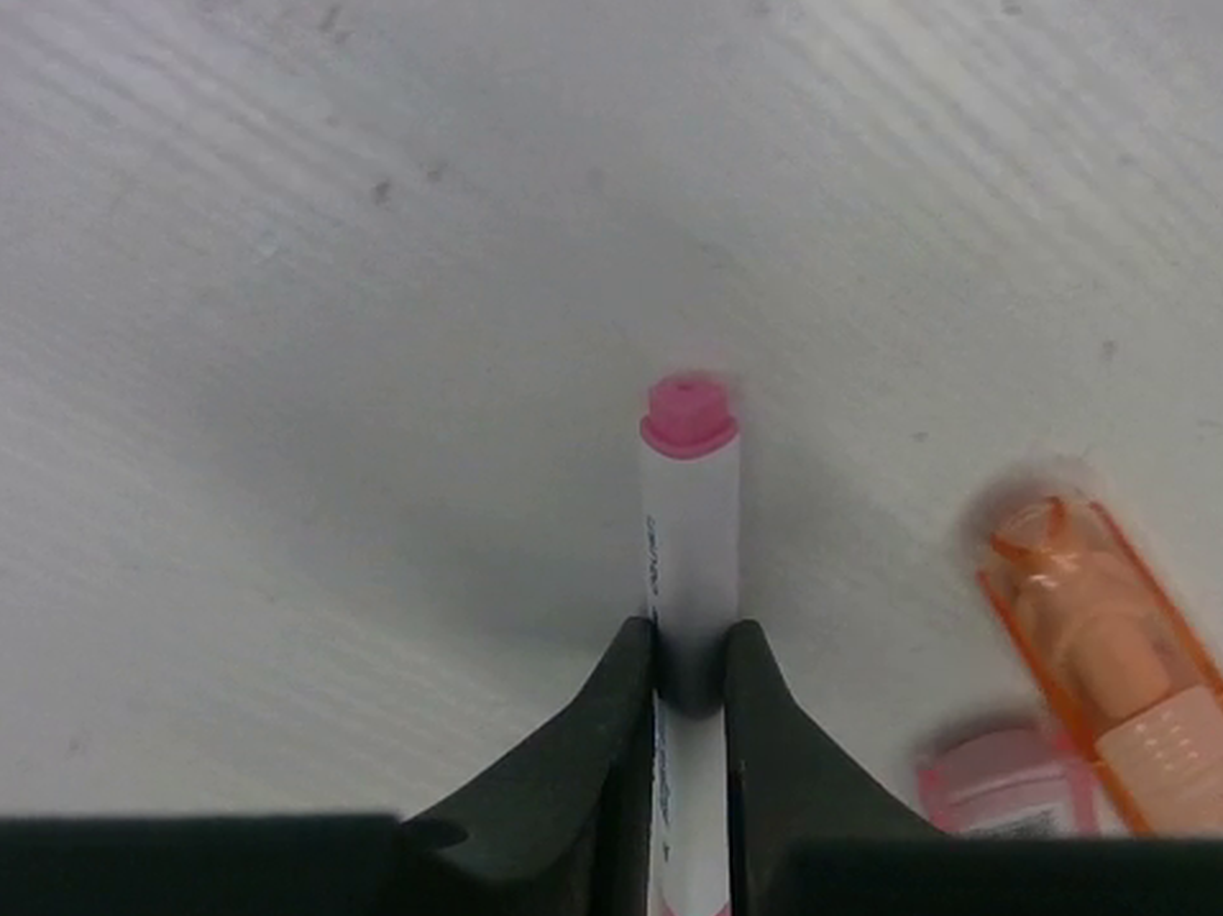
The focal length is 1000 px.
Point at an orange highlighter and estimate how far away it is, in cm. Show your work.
Location: (1124, 671)
Endpoints: (1070, 734), (1202, 646)
Span in the image = √((1202 − 1070)² + (734 − 646)²) = 159 px
Actual span ≈ 2.3 cm
Depth = focal length × actual span ÷ span in the image = 1000 × 2.3 ÷ 159 = 14.5 cm
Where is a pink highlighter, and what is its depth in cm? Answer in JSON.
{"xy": [692, 436], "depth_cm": 12.9}
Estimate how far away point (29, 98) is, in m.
0.11
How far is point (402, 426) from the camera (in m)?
0.13
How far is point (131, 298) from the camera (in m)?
0.12
